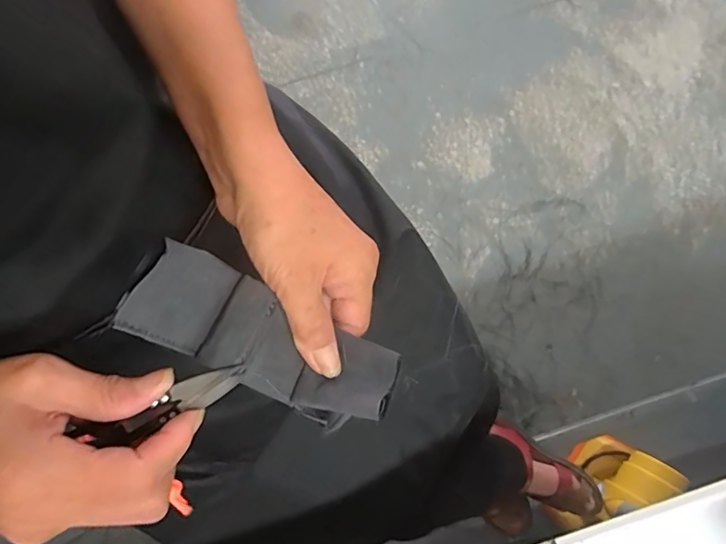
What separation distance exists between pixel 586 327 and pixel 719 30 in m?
0.800

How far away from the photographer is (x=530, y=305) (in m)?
1.115

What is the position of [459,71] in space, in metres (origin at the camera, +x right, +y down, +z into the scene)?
(0.231, -0.476, 1.227)

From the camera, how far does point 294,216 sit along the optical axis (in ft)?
0.785

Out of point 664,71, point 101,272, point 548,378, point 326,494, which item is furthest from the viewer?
point 664,71

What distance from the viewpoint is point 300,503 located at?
0.448 metres

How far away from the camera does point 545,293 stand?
3.666 feet

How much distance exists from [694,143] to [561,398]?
2.217 feet

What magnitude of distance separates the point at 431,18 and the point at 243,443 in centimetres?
117.6

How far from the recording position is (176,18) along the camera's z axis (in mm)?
252

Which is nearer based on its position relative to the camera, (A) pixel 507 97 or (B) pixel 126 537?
(B) pixel 126 537

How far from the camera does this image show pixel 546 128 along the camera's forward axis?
120.1 cm

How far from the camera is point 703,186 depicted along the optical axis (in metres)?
1.158

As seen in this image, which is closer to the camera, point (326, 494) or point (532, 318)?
point (326, 494)

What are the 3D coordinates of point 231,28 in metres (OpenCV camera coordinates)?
(-0.064, -0.120, 0.258)

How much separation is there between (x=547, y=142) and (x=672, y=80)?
13.40 inches

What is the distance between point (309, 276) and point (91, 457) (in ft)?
0.370

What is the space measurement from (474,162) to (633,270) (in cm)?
42.5

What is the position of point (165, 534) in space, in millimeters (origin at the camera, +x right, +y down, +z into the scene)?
(-159, 212, 424)

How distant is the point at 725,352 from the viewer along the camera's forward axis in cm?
103.5

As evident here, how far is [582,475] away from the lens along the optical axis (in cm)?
83.9

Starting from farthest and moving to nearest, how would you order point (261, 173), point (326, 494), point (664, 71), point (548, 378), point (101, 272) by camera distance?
1. point (664, 71)
2. point (548, 378)
3. point (326, 494)
4. point (101, 272)
5. point (261, 173)

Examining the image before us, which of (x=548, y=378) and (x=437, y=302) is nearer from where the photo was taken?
(x=437, y=302)
